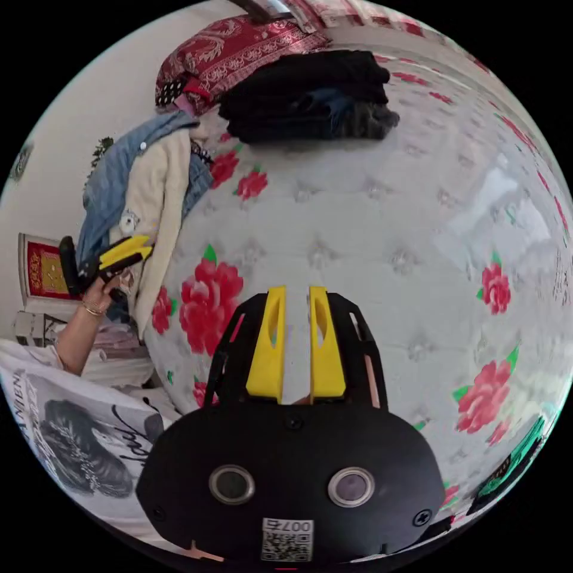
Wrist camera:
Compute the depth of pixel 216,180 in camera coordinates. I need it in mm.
401 mm

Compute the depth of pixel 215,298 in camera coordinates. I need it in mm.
341 mm

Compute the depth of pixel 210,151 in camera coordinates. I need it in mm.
452 mm

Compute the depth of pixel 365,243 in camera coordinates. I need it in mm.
242 mm

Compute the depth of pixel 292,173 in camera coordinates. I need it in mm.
304 mm

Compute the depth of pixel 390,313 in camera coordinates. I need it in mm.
220 mm

